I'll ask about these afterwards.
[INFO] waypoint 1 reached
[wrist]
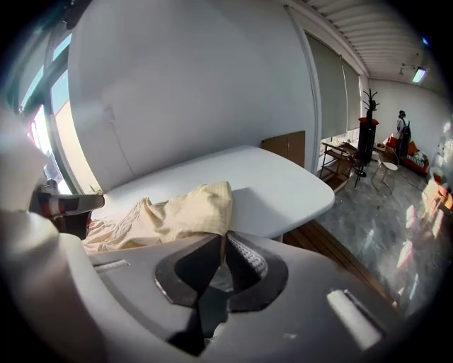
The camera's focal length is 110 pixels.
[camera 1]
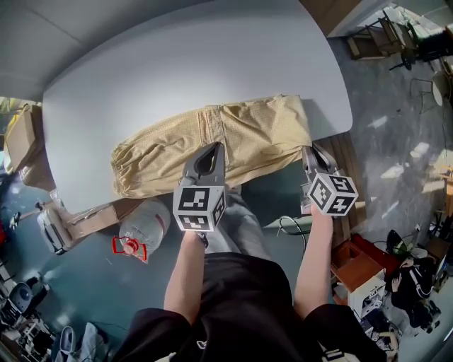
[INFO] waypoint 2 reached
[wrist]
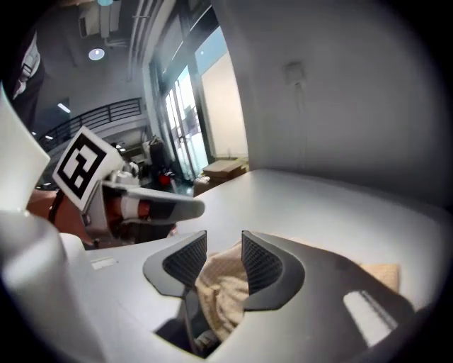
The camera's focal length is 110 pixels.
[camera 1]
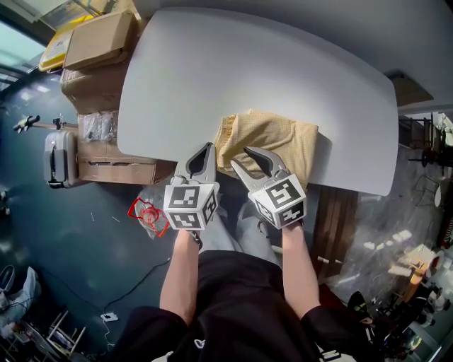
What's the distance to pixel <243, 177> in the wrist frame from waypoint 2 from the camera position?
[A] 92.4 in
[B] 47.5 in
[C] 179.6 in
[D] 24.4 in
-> D
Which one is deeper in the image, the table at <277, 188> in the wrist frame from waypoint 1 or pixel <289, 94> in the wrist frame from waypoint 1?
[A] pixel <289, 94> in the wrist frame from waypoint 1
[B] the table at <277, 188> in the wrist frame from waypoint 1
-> A
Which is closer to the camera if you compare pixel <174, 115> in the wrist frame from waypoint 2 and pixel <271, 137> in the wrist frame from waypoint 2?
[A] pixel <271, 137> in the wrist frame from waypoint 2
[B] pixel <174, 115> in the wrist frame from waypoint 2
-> A
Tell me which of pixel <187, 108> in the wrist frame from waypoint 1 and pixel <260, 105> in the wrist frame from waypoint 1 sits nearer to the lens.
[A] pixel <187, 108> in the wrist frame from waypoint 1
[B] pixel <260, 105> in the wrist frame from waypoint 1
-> A
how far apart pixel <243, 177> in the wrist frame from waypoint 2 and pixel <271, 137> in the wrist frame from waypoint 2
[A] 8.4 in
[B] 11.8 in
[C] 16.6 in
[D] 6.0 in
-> B
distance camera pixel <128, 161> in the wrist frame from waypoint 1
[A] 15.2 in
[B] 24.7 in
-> B
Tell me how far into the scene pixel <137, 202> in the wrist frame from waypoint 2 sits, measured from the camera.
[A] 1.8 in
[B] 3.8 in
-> B
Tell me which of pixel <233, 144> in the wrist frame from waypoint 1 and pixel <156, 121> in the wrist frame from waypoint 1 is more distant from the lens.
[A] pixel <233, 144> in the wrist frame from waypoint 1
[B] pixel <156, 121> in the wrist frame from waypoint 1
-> A
